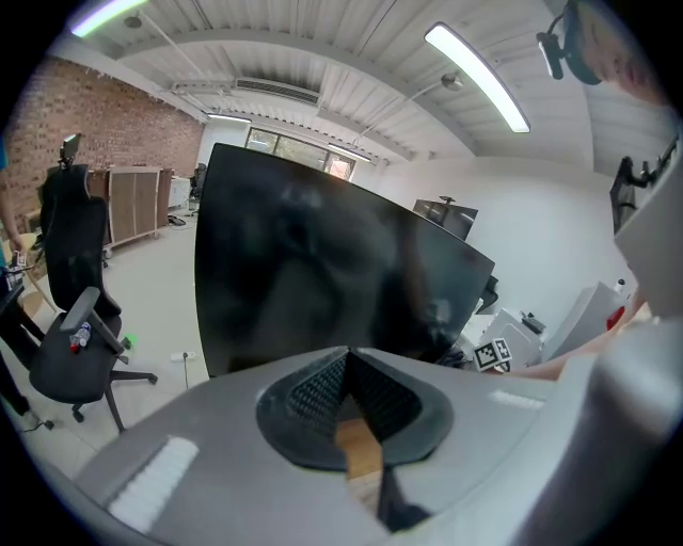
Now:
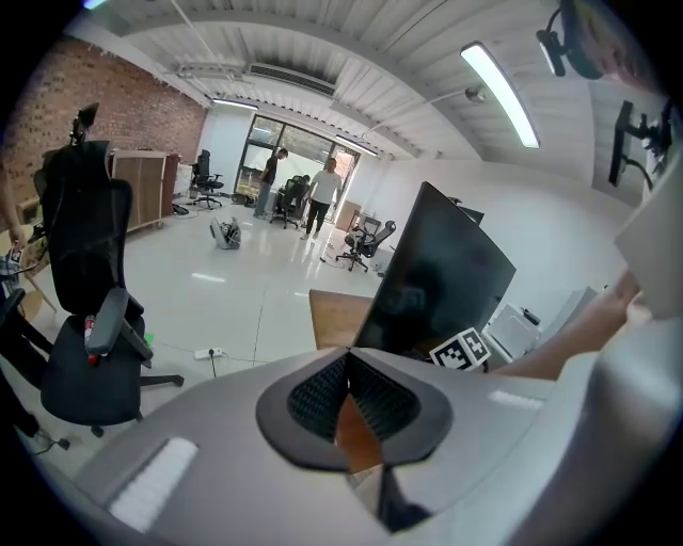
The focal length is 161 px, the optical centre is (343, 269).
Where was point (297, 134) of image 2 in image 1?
[294, 145]
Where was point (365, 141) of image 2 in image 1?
[358, 147]
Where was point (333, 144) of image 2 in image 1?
[328, 152]
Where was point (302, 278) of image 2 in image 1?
hidden
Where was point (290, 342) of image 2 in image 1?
hidden
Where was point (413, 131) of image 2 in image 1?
[403, 133]
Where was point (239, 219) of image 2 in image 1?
hidden
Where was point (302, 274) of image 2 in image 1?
hidden
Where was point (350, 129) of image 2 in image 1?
[343, 136]
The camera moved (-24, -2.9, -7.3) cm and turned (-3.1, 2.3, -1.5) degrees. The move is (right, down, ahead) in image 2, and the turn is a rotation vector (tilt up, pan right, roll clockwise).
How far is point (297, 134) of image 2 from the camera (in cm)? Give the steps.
In image 1: (294, 145)
Lens distortion: too large to triangulate
Depth ~ 374.2 cm
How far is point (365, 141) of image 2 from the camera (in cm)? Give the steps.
In image 1: (358, 147)
Lens distortion: too large to triangulate
Depth ~ 392.2 cm
